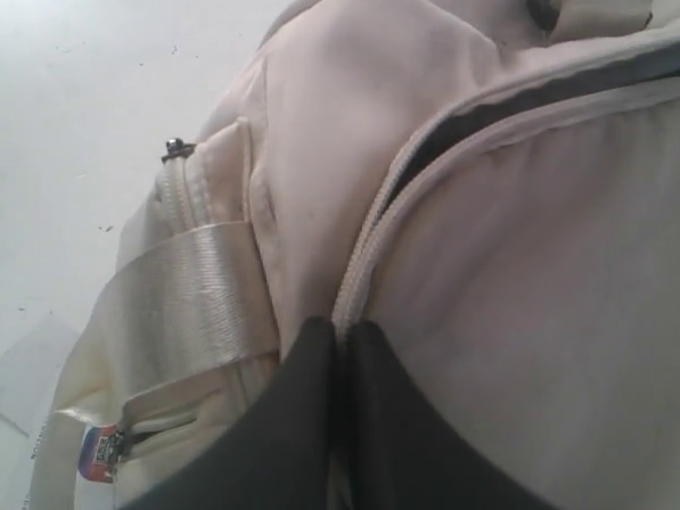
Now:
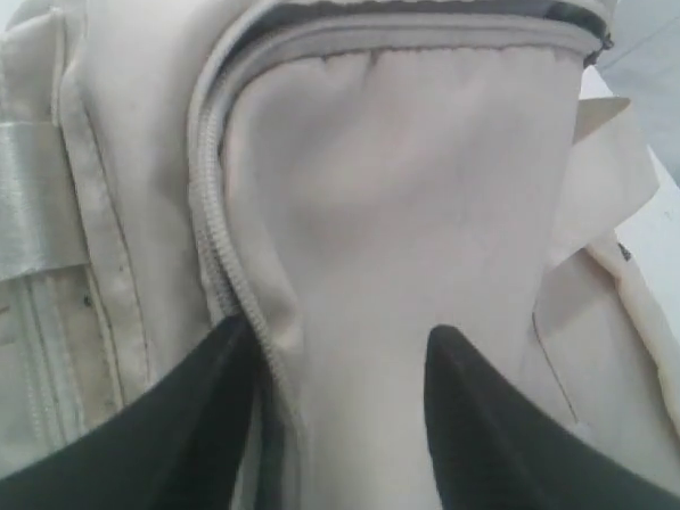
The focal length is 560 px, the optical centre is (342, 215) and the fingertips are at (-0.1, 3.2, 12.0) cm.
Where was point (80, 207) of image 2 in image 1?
[271, 296]
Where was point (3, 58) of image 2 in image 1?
[204, 166]
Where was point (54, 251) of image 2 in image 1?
[254, 338]
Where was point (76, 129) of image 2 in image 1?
[264, 224]
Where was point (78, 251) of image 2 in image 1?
[274, 336]
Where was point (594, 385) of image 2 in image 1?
out of view
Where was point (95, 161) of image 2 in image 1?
[280, 253]
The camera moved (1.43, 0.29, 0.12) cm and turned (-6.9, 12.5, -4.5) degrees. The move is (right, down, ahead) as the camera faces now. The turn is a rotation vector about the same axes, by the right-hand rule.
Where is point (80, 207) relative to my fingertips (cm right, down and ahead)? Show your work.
Match in image 1: (271, 296)
Lens distortion: small
With the camera's turn undone = (271, 296) rotated by (6.9, -12.5, 4.5) degrees = (139, 219)
Disparity in x = 139 - 80 = 59 px
Pixels from centre = 139 - 342 = -203 px
Depth = (focal length * move right - pixels from centre * move ahead) / disparity = (560 * 1.43 - (-203) * 0.12) / 59 = (800.8 - (-24.36)) / 59 = 825.16 / 59 = 14.0 cm
Right of the camera = (x - centre x) * depth / focal length = (80 - 342) * 14.0 / 560 = -6.5 cm
Down from the camera = (y - centre y) * depth / focal length = (207 - 215) * 14.0 / 560 = -0.2 cm
From the fingertips = (right, down, depth) - fingertips = (-6.5, -0.2, 14.0) - (-0.1, 3.2, 12.0) = (-6.4, -3.4, 2.0) cm
Would closing now pinch that exact spot? no
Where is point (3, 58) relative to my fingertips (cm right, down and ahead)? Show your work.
Match in image 1: (204, 166)
Lens distortion: small
With the camera's turn undone = (204, 166) rotated by (6.9, -12.5, 4.5) degrees = (68, 73)
Disparity in x = 68 - 3 = 65 px
Pixels from centre = 68 - 342 = -274 px
Depth = (focal length * move right - pixels from centre * move ahead) / disparity = (560 * 1.43 - (-274) * 0.12) / 65 = (800.8 - (-32.88)) / 65 = 833.68 / 65 = 12.8 cm
Right of the camera ~ -7.6 cm
Down from the camera ~ -3.5 cm
From the fingertips = (right, down, depth) - fingertips = (-7.6, -3.5, 12.8) - (-0.1, 3.2, 12.0) = (-7.5, -6.7, 0.8) cm
Would closing now pinch that exact spot? no
